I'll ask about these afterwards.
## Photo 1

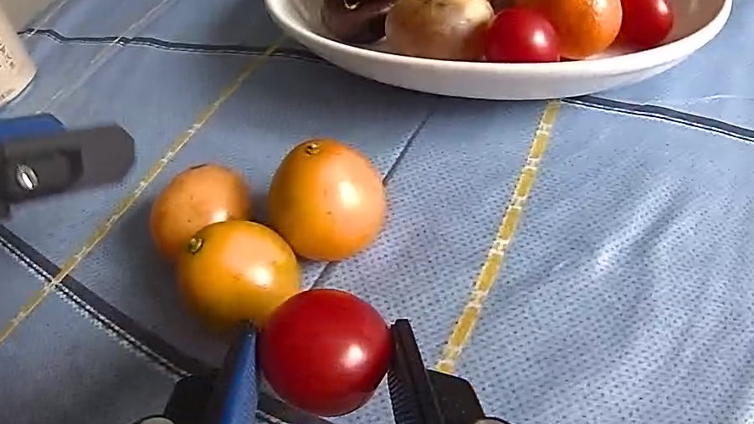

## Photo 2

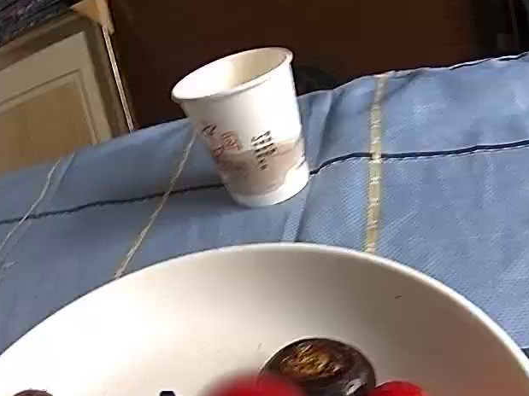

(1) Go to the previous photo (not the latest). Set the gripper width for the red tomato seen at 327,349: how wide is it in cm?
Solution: 2.9 centimetres.
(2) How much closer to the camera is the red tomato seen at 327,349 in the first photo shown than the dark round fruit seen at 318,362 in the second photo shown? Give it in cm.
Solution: 8.0 centimetres.
